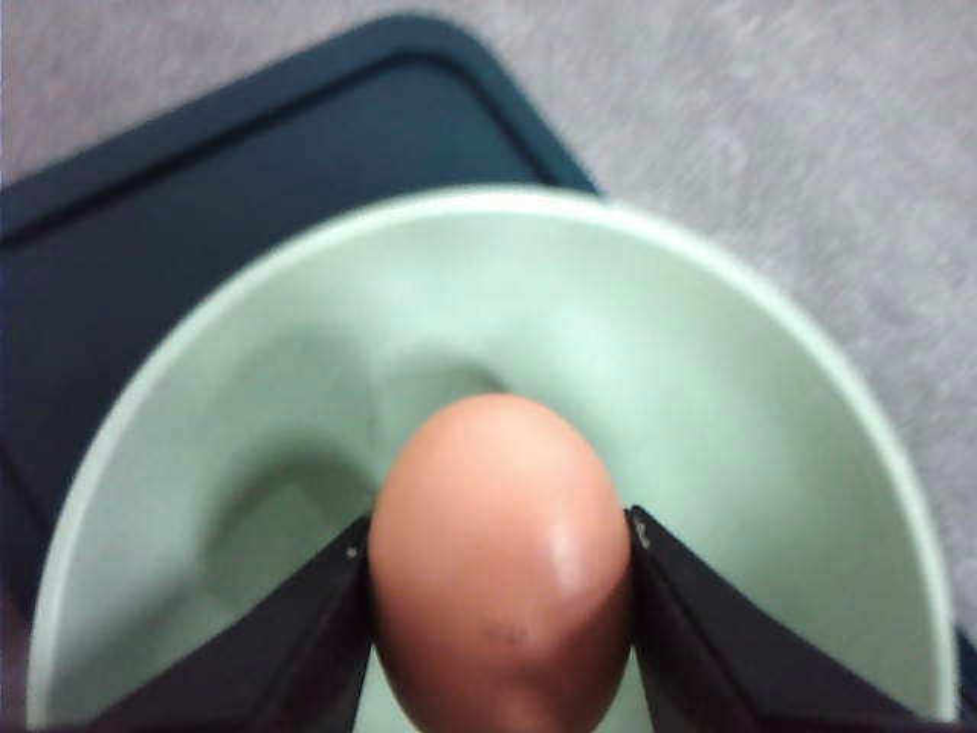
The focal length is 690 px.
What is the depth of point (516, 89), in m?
0.20
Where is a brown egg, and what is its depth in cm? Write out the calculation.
Pixel: (499, 550)
Edge pixels: (370, 563), (628, 563)
Span in pixels = 628 - 370 = 258 px
Physical span ~ 3.8 cm
Distance = focal length * physical span / span in pixels = 690 * 3.8 / 258 = 10.2 cm
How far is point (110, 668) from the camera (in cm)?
10.3
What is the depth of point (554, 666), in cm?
9.3
